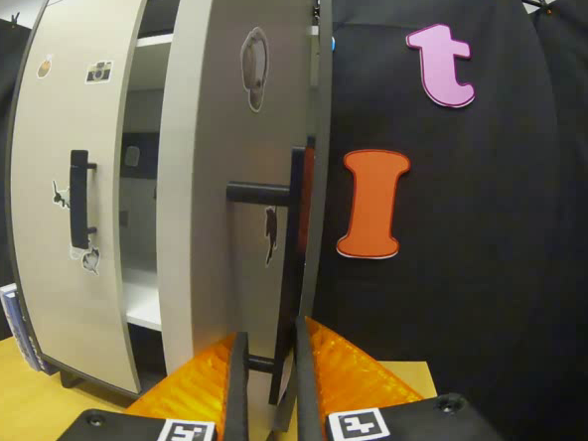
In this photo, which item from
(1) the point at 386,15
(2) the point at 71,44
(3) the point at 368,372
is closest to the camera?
(3) the point at 368,372

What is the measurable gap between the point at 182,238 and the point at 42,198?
15.95 inches

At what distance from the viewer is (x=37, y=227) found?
1.168 ft

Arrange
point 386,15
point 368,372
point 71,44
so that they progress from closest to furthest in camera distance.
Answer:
1. point 368,372
2. point 71,44
3. point 386,15

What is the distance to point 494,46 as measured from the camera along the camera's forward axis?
696 millimetres

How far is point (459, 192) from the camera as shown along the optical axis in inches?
30.45

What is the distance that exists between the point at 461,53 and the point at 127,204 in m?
1.05

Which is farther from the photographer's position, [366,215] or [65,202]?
[366,215]

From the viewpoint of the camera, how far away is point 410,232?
0.81m

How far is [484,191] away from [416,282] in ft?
1.11

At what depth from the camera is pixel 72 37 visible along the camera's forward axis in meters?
0.32

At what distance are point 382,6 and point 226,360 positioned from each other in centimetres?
104.0

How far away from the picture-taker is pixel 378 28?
29.03 inches

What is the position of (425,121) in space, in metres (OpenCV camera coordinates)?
(0.358, -0.289, 0.760)

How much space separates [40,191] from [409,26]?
3.301 feet

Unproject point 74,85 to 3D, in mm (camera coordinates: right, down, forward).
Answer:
(-313, -217, 339)

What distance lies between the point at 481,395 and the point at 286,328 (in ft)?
4.05

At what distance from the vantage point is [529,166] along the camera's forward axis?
733 millimetres

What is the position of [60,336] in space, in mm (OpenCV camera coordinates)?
(-375, 229, 387)

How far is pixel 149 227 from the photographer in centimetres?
73.0

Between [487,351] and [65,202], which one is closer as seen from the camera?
[65,202]

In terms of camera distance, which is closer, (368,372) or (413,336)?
(368,372)

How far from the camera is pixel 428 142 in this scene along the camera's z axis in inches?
30.16
